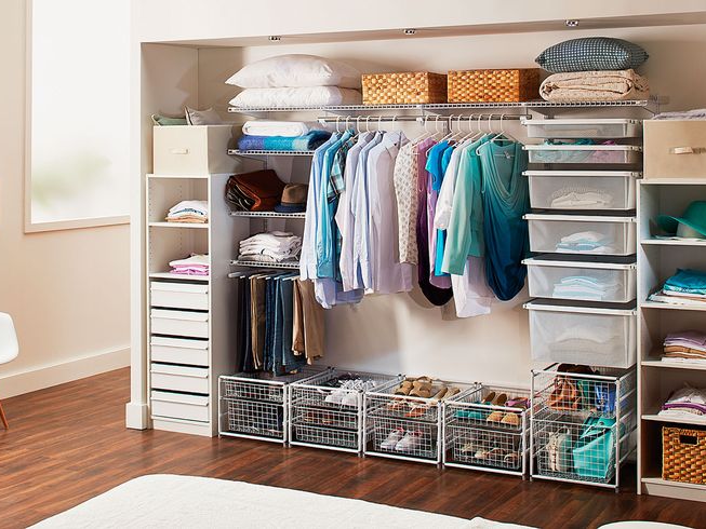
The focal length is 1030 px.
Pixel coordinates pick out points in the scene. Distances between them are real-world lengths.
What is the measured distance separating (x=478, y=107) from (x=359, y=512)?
2.66 meters

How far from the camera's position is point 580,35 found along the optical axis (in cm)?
471

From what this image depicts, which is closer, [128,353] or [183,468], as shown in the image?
[183,468]

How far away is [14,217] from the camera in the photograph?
6.05 meters

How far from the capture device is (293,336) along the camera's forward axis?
514 centimetres

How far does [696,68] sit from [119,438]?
3264 millimetres

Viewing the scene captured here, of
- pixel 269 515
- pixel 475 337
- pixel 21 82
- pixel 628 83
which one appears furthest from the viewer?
pixel 21 82

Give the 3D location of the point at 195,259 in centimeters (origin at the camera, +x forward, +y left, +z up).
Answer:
(534, 82, 3)

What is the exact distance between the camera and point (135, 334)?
17.8 feet

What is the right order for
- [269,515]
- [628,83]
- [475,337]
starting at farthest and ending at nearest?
[475,337]
[628,83]
[269,515]

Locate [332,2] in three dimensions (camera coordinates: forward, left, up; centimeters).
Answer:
(478, 10, 121)

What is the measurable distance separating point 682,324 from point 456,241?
111 cm

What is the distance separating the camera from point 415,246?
4.74m

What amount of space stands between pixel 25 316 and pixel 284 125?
219 centimetres

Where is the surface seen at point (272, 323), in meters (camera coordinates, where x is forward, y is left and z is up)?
(5.16, 0.40, -0.29)

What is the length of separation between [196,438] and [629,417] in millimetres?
2128

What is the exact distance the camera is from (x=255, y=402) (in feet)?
17.0

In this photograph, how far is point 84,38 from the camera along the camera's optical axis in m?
6.74

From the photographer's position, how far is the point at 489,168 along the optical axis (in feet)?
14.8

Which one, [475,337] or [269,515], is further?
[475,337]

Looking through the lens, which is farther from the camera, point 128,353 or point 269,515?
point 128,353

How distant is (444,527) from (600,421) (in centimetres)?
206

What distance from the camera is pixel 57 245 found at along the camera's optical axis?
6400mm
